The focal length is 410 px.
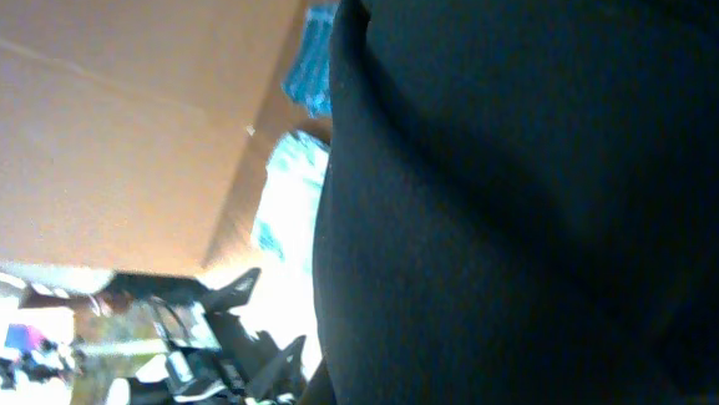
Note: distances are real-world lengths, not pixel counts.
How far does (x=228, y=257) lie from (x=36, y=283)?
3.681 feet

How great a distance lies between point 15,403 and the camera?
1679 millimetres

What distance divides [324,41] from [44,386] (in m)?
1.98

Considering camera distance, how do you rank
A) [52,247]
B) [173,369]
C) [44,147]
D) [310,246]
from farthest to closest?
[52,247], [44,147], [310,246], [173,369]

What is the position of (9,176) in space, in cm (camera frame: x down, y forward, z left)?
(-4.6, 71.4, 61.1)

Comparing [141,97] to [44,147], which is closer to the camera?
[44,147]

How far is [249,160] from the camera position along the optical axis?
96.0 cm

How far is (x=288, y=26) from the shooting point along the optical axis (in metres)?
0.94

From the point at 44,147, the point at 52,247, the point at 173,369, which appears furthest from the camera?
the point at 52,247

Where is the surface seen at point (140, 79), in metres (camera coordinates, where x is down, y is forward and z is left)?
(-0.238, 0.785, 0.423)

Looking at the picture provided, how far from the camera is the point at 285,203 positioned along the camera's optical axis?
0.76m

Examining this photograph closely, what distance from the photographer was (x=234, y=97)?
933 mm

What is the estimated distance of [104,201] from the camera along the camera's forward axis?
0.83 m

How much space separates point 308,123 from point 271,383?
1.668 feet

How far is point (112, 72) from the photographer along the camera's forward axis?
2.468 ft

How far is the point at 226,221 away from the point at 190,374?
61.3 centimetres

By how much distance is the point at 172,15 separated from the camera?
0.78 m

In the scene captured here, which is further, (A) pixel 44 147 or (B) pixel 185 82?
(B) pixel 185 82

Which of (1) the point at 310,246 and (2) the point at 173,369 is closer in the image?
(2) the point at 173,369

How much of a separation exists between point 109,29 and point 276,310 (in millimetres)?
585

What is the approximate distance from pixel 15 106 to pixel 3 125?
37 mm

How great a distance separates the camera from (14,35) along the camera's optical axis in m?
0.65

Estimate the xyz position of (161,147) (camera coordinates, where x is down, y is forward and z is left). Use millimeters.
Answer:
(-116, 864, 420)
